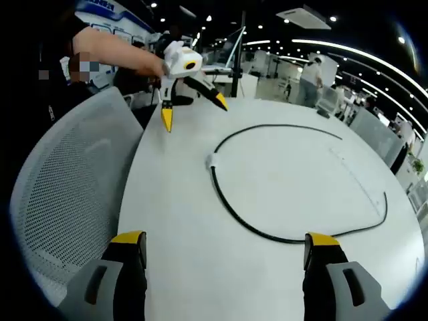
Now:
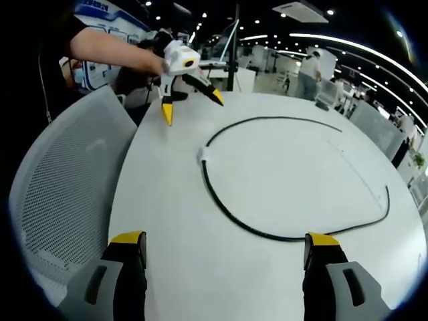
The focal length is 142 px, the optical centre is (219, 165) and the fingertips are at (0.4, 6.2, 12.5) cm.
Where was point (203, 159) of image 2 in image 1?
[212, 165]
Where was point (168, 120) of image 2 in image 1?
[167, 125]
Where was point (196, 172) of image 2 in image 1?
[205, 178]
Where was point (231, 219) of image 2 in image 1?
[241, 223]
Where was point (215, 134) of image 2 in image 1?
[222, 141]
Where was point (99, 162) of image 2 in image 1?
[106, 163]
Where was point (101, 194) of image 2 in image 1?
[108, 196]
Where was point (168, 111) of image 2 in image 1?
[167, 116]
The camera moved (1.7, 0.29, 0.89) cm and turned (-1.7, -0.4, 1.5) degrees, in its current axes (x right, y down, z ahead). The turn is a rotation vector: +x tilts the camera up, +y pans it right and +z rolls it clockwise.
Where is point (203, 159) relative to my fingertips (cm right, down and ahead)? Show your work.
In image 1: (212, 165)
Lens distortion: small
Without the rotation = (212, 165) rotated by (1.7, 0.4, -1.5) degrees = (213, 161)
Shift in x = 213 − 203 = 10 px
Pixels from centre = 213 − 219 = -6 px
Depth = (focal length × move right − pixels from centre × move ahead) / shift = (142 × 1.7 − (-6) × 0.89) / 10 = (241.4 − (-5.34)) / 10 = 246.74 / 10 = 24.7 cm
Right of the camera = (x − centre x) × depth / focal length = (203 − 219) × 24.7 / 142 = -2.8 cm
Down from the camera = (y − centre y) × depth / focal length = (159 − 165) × 24.7 / 142 = -1.0 cm
Offset = (right, down, depth) − fingertips = (-2.8, -1.0, 24.7) − (0.4, 6.2, 12.5) = (-3.2, -7.2, 12.2) cm
Between the fingers? no
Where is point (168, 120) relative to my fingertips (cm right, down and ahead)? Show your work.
In image 1: (167, 125)
Lens distortion: small
Without the rotation = (167, 125) rotated by (1.7, 0.4, -1.5) degrees = (167, 122)
Shift in y = 122 − 120 = 2 px, too small to triangulate
Depth ≈ 27.3 cm
Right of the camera ≈ -10.7 cm
Down from the camera ≈ -9.6 cm
Offset = (right, down, depth) − fingertips = (-10.7, -9.6, 27.3) − (0.4, 6.2, 12.5) = (-11.1, -15.8, 14.8) cm
Between the fingers? no
